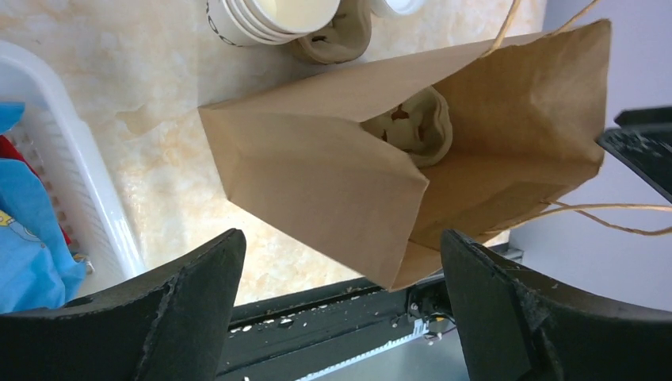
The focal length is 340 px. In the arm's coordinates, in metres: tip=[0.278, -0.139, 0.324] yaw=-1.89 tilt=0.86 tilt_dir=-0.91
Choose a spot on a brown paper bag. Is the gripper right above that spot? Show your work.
Brown paper bag: at (320, 178)
Where the gripper would land: (197, 165)
Error right in the image ≈ 0.036 m
Error up in the image ≈ 0.012 m (as if seen from straight overhead; perspective puts the point's pixel below the landing spot)
Image right, in the arm's axes = (cos(yaw), sin(yaw)) = (cos(-1.89), sin(-1.89)) = (-0.314, -0.949)
Image up, in the arm's axes = (-sin(yaw), cos(yaw)) = (0.949, -0.314)
Move = error right * image right + error up * image up = 0.036 * (-0.314, -0.949) + 0.012 * (0.949, -0.314) = (0.000, -0.038) m
New position = tip + move = (0.278, -0.139) + (0.000, -0.038) = (0.278, -0.177) m
Length of the move = sqrt(0.000^2 + (-0.038)^2) = 0.038 m
Lined up (within 0.02 m)? 0.038 >= 0.02, so no
